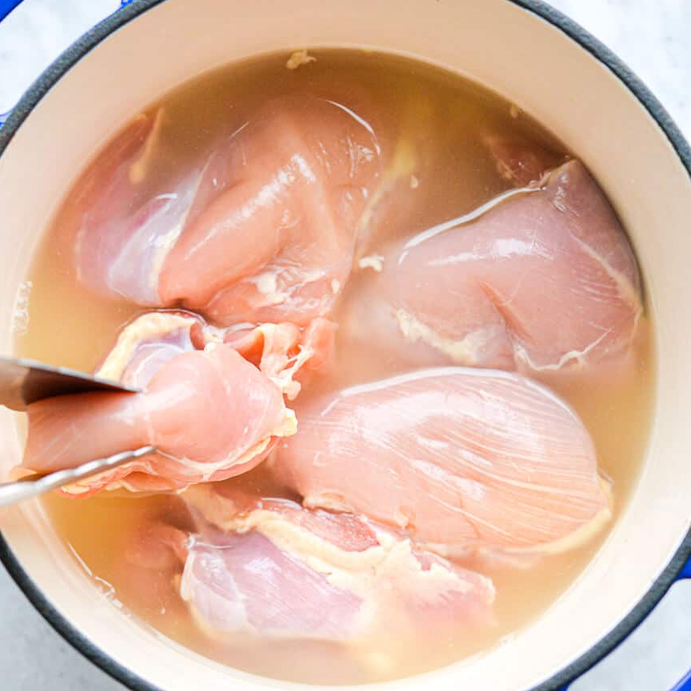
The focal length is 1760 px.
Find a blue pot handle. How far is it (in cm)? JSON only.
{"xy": [0, 2], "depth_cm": 52.9}
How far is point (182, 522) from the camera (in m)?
0.594
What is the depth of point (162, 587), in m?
0.592
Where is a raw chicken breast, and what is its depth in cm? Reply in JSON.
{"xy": [310, 573], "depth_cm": 59.1}
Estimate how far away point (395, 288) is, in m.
0.600
